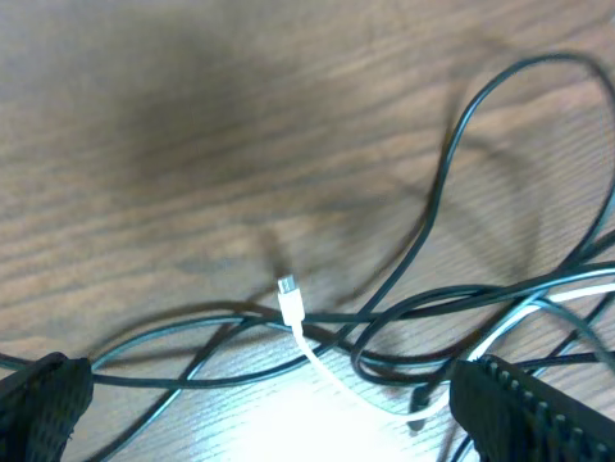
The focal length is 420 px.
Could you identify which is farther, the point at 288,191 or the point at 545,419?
the point at 288,191

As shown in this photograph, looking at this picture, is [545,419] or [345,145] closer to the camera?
[545,419]

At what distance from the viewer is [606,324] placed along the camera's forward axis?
25.6cm

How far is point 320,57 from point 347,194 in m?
0.084

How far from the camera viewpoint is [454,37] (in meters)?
0.260

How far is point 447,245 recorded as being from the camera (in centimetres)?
24.8

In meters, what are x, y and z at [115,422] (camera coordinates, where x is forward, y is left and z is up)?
(0.214, 0.103, -0.103)

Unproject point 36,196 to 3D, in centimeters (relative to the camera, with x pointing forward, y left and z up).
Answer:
(21.9, 15.1, 1.9)

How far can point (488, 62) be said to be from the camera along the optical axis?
262 mm

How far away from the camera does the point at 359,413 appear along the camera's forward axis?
232 mm

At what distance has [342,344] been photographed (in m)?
0.234

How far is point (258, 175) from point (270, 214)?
0.94 inches

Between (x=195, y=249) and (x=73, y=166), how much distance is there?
83mm

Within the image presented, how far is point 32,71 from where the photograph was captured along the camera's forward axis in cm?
22.5

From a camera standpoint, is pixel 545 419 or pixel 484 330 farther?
pixel 484 330

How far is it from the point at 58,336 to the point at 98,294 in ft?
0.101

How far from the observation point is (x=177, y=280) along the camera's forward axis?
0.225 meters

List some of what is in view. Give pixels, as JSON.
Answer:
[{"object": "white cable", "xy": [291, 306]}]
